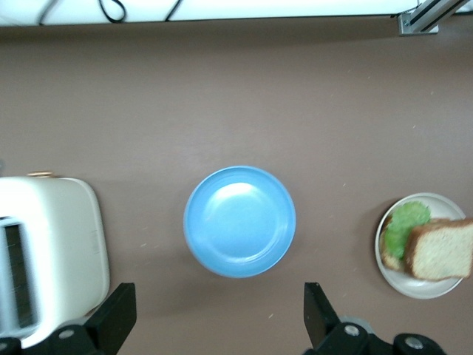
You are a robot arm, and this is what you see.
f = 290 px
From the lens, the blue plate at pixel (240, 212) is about 53 centimetres away.
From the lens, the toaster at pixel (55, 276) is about 36 centimetres away.
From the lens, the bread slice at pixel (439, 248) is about 51 centimetres away.
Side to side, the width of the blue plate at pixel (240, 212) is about 20 centimetres.
